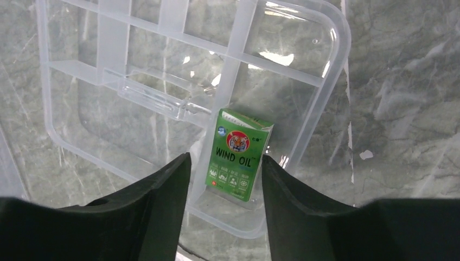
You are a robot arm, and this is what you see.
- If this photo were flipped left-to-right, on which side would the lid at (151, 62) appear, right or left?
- Right.
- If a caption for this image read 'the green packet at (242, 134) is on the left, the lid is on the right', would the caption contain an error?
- Yes.
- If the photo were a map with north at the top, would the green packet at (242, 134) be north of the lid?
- No.
